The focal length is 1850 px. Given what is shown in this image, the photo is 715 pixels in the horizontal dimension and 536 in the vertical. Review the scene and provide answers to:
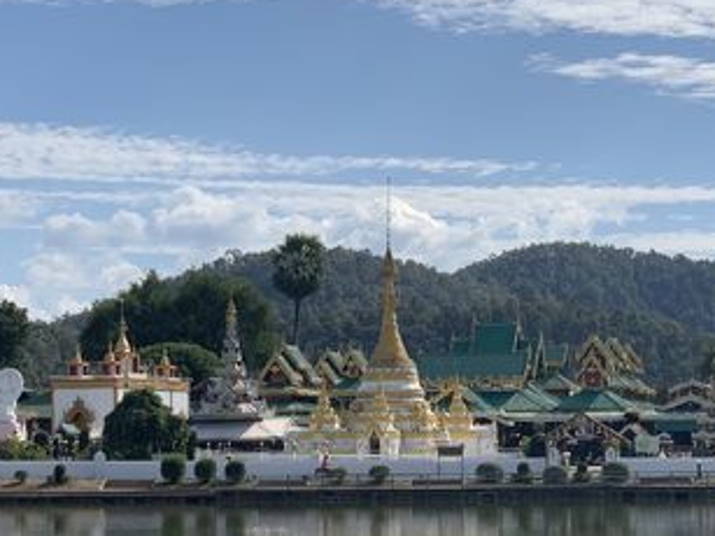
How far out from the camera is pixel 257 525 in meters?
64.6

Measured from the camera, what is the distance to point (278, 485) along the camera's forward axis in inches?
2982

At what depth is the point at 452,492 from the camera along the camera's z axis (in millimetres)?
74551

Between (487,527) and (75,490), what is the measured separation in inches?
761

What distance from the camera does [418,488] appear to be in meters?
75.1

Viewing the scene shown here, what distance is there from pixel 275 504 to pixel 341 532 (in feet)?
41.9

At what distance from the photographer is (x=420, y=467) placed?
79.1 m

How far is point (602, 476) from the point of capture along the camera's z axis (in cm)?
7699

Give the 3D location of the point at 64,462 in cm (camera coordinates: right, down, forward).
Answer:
(-1244, 824, 7780)

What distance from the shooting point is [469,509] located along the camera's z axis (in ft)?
239

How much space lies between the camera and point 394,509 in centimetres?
7281

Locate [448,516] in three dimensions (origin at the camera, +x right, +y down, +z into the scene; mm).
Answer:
(3432, 9370, 69701)

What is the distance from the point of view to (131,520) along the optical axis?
6665 cm

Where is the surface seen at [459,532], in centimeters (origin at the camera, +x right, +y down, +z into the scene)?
(343, 885, 6174)
